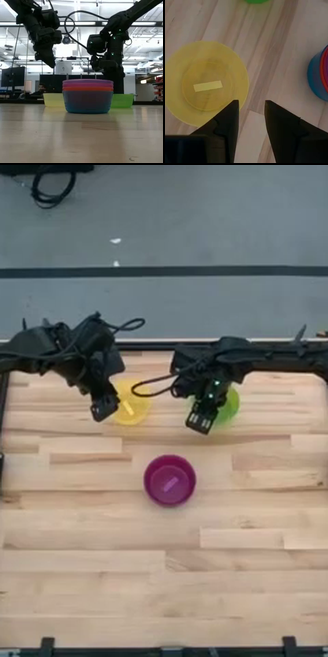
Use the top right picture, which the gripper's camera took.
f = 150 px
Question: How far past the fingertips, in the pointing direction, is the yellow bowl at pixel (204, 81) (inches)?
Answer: 4.9in.

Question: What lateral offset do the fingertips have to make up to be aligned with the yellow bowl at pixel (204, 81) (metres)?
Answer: Left 0.070m.

